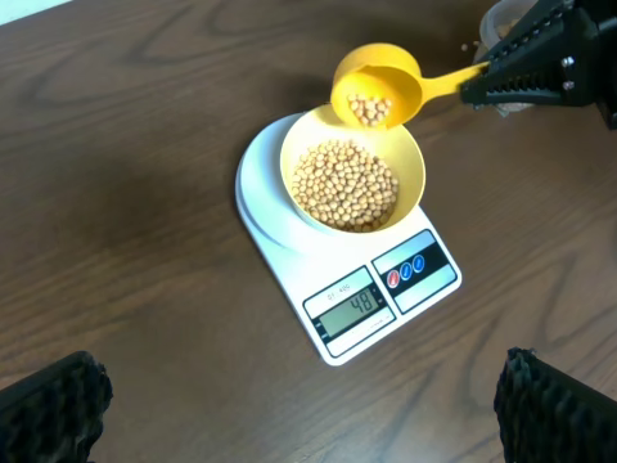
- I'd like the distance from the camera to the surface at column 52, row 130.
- About 40.6 cm.
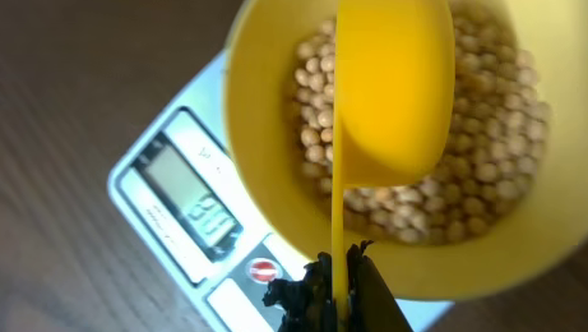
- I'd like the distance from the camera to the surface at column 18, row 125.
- About 25.1 cm.
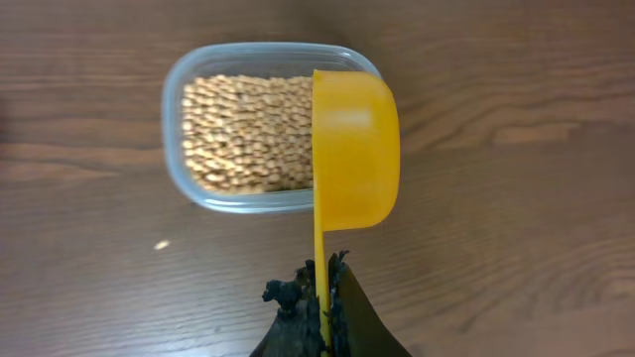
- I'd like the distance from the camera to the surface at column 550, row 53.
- About 38.0 cm.
